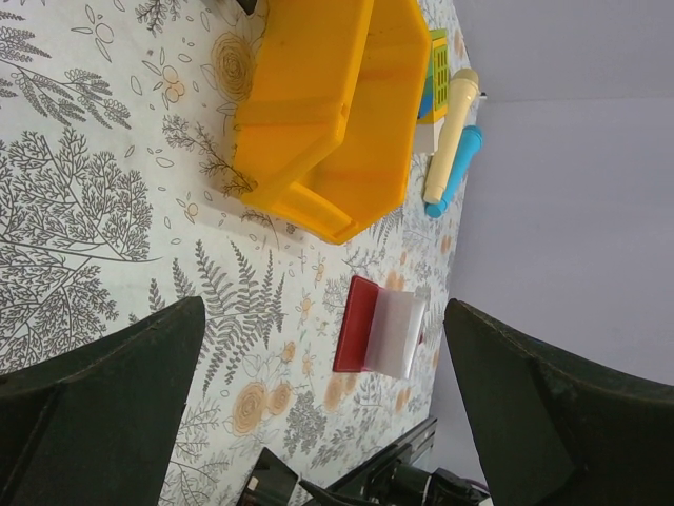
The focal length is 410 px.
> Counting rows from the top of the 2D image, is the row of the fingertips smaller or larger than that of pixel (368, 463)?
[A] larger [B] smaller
B
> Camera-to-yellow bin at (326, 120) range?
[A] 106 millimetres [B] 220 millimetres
B
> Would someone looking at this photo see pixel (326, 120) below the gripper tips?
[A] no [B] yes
A
